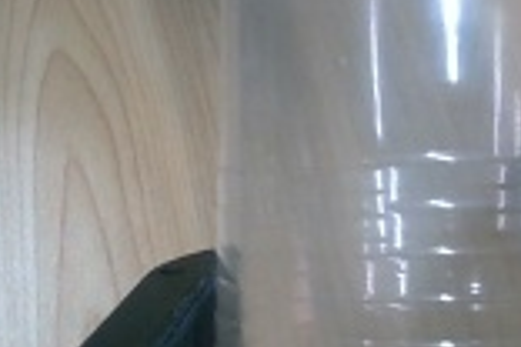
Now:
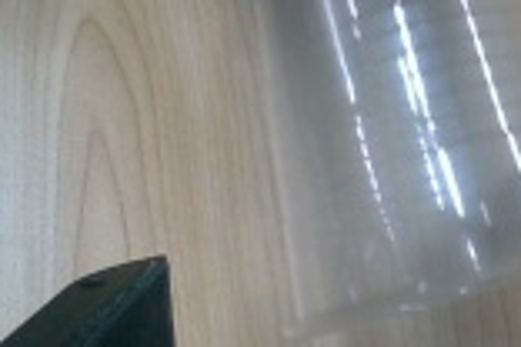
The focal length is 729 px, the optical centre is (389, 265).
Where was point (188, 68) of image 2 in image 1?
[163, 89]
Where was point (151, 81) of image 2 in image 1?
[126, 106]
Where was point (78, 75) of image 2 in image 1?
[51, 107]
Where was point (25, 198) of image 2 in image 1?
[2, 234]
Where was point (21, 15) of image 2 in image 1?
out of view
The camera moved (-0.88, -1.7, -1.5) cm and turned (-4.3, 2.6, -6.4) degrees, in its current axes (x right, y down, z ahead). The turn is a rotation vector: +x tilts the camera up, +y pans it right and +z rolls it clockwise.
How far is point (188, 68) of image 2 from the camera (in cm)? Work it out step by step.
Match in image 1: (163, 89)
Lens distortion: small
With the camera's turn undone = (163, 89) rotated by (4.3, -2.6, 6.4) degrees = (146, 0)
Parallax in y = 0 − 68 = -68 px
Pixels from centre = 0 − 265 = -265 px
Depth = (focal length × move down − pixels from centre × move ahead) / parallax = (729 × (-1.7) − (-265) × (-1.5)) / (-68) = (-1239.3 − 397.5) / (-68) = -1636.8 / (-68) = 24.1 cm
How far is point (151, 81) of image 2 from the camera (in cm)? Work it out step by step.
Match in image 1: (126, 106)
Lens distortion: small
With the camera's turn undone = (126, 106) rotated by (4.3, -2.6, 6.4) degrees = (105, 13)
Parallax in y = 13 − 81 = -68 px
Pixels from centre = 13 − 265 = -252 px
Depth = (focal length × move down − pixels from centre × move ahead) / parallax = (729 × (-1.7) − (-252) × (-1.5)) / (-68) = (-1239.3 − 378) / (-68) = -1617.3 / (-68) = 23.8 cm
